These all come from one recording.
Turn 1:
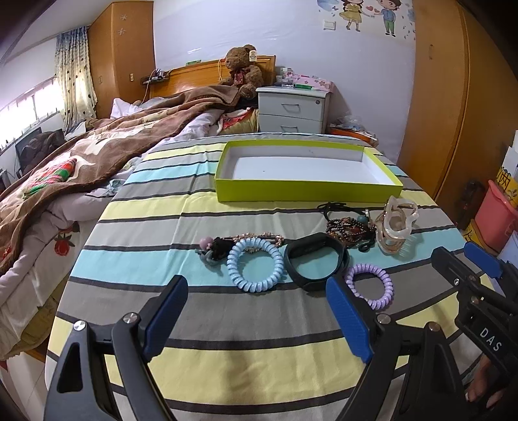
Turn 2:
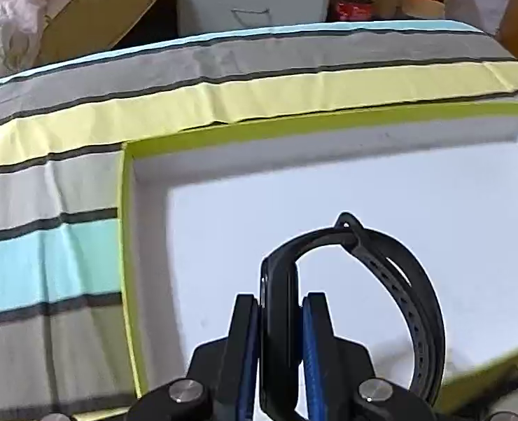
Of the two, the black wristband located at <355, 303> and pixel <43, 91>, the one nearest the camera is the black wristband located at <355, 303>.
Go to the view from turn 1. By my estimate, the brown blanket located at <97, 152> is sixty-four centimetres from the camera.
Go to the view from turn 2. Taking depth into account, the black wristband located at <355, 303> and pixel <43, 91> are twenty-six centimetres apart.
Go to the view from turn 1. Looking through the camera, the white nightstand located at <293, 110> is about ninety-seven centimetres away.
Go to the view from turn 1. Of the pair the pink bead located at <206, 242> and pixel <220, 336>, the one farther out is the pink bead located at <206, 242>.
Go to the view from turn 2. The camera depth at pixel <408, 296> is thirteen centimetres.
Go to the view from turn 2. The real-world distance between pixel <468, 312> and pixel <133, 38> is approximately ninety-five centimetres.
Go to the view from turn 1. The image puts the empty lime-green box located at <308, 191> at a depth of twenty-four centimetres.
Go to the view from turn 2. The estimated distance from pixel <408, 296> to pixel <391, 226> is eleven centimetres.
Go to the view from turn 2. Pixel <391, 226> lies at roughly twenty-three centimetres from the camera.
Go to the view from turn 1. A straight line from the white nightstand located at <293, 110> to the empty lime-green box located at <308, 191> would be ninety-five centimetres long.
